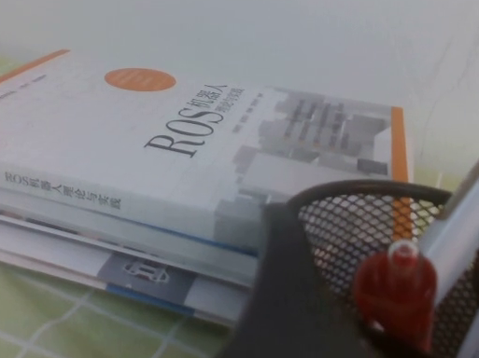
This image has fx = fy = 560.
How wide should I open the fingers to get around the red cap at (x=393, y=292)? (Unit: mm) Roughly is fine.
The red cap at (x=393, y=292): about 16 mm.

Need the farther of the red cap at (x=393, y=292) and the books at (x=115, y=153) from the camera.
The more distant is the books.

Give me the direct distance from the books at (x=115, y=153) to the red cap at (x=393, y=292). (Unit: mm) Roughly is fine.
Straight line: 196 mm.

